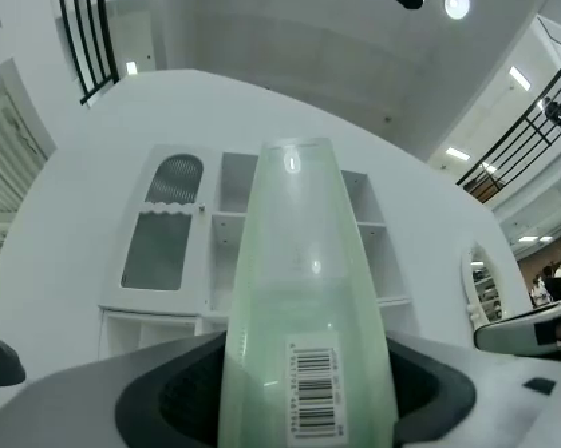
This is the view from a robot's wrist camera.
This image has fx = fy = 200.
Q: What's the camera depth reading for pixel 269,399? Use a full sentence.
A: The estimated depth of pixel 269,399 from the camera is 0.2 feet.
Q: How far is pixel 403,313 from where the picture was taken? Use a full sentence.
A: The estimated depth of pixel 403,313 from the camera is 2.1 feet.
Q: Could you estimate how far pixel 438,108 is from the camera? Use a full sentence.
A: Pixel 438,108 lies at roughly 10.6 feet from the camera.
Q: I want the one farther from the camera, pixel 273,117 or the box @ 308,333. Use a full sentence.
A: Comparing how far pixel 273,117 and the box @ 308,333 are from the camera, the farther is pixel 273,117.
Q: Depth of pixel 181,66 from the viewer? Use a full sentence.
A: The z-distance from the camera to pixel 181,66 is 10.0 feet.
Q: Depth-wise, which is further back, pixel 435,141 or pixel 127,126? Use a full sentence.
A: Seen from the camera, of pixel 435,141 and pixel 127,126 the further one is pixel 435,141.
